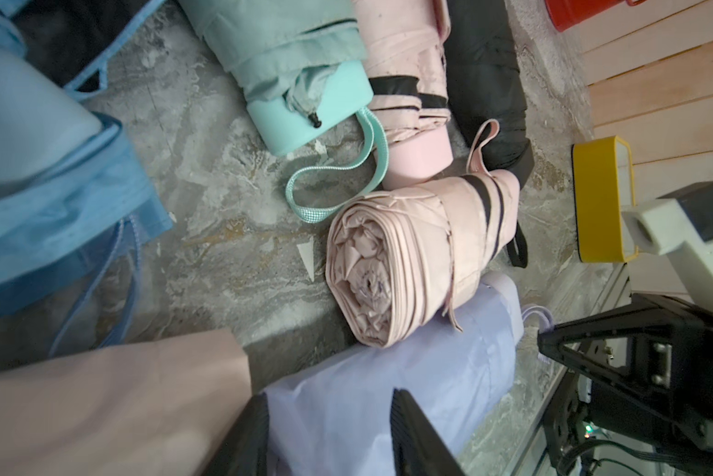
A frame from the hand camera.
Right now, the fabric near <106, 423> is 6.0 cm from the gripper tips.
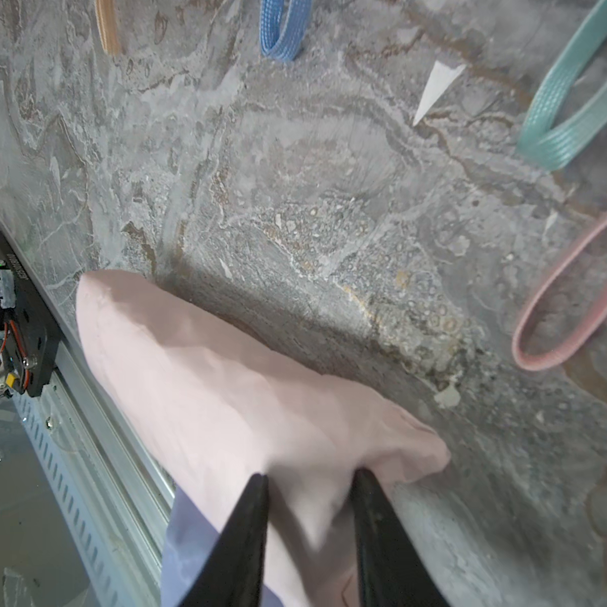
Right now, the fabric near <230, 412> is 3.4 cm from the gripper tips.
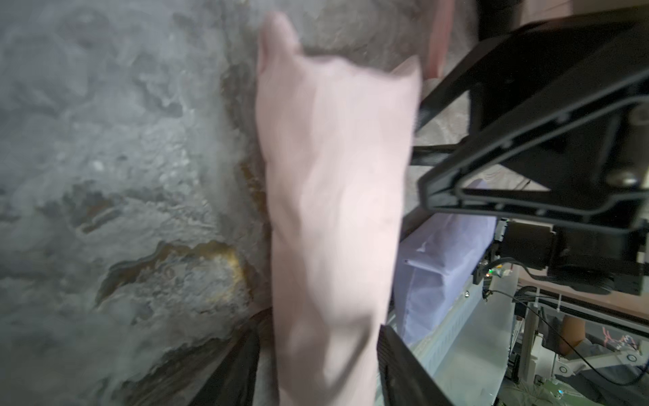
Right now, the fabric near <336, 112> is 8.2 cm from the gripper tips.
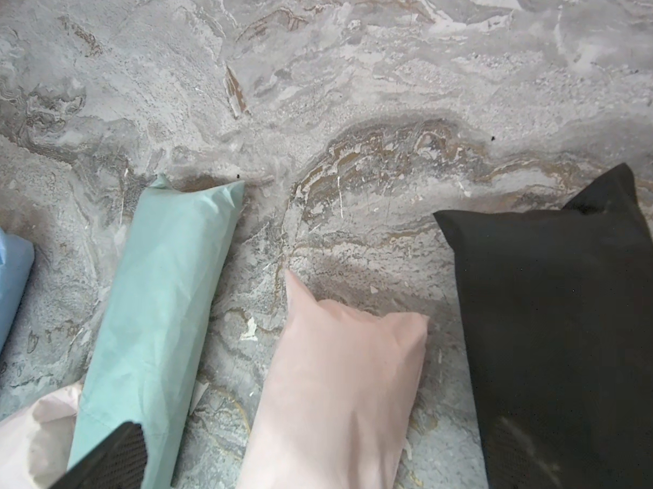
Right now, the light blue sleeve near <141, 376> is 14.8 cm from the gripper tips.
